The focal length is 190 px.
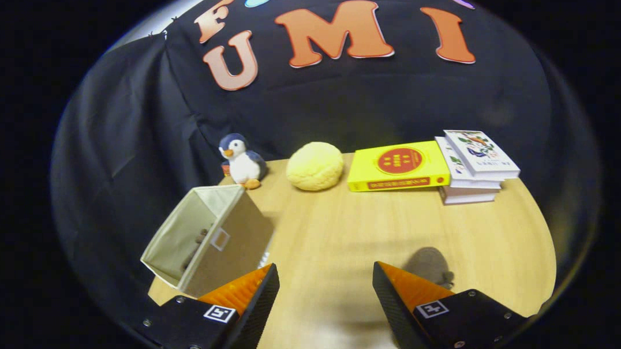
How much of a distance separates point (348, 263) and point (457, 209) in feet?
0.990

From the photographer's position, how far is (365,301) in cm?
25.5

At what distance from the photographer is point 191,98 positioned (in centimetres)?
90.3

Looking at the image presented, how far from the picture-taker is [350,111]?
0.663 m

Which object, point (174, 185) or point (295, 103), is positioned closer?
point (295, 103)

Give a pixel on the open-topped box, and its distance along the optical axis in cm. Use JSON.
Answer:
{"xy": [206, 237], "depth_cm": 26.9}

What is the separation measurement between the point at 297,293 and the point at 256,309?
0.292 m

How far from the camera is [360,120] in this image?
672 mm

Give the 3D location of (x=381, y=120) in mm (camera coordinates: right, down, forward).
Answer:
(255, -232, 639)

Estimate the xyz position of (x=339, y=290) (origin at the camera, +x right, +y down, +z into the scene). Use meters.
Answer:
(0.051, 0.249, 0.290)

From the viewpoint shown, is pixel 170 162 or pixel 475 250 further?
pixel 170 162

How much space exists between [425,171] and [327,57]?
21.15 inches

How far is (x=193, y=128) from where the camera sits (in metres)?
0.963

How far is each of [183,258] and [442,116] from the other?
0.962m

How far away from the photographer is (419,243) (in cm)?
31.9

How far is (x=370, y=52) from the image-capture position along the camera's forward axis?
0.481 metres

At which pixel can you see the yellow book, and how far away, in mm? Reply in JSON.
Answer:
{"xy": [399, 165], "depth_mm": 476}

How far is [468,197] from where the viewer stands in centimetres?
34.1

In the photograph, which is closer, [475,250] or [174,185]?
[475,250]
